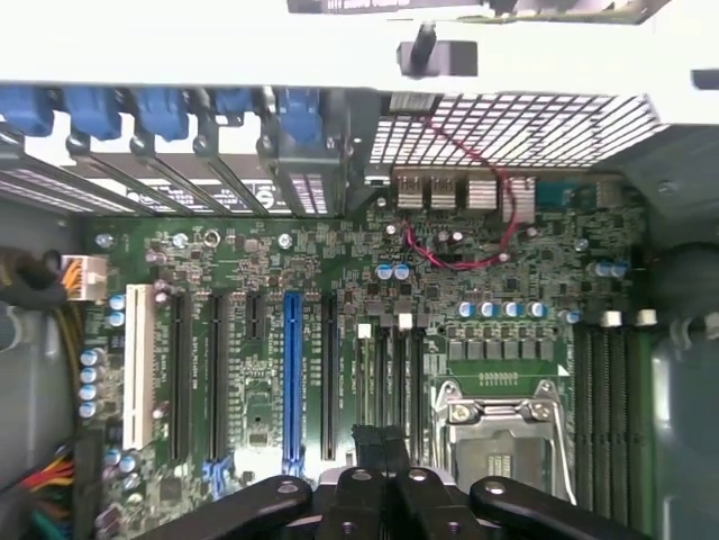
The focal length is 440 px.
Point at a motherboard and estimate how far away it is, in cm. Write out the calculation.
Pixel: (248, 340)
Edge pixels: (83, 365), (645, 353)
Size in pixels = sqrt((645 - 83)^2 + (365 - 353)^2) = 562 px
Real size: about 31.3 cm
Depth = focal length * real size / size in pixels = 440 * 31.3 / 562 = 24.5 cm
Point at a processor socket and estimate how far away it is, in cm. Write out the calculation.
Pixel: (512, 438)
Edge pixels: (434, 441), (565, 441)
Size in pixels = 565 - 434 = 131 px
Real size: about 7.4 cm
Depth = focal length * real size / size in pixels = 440 * 7.4 / 131 = 24.9 cm
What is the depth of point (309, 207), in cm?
22.3
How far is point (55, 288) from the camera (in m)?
0.202
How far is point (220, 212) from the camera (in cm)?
23.8
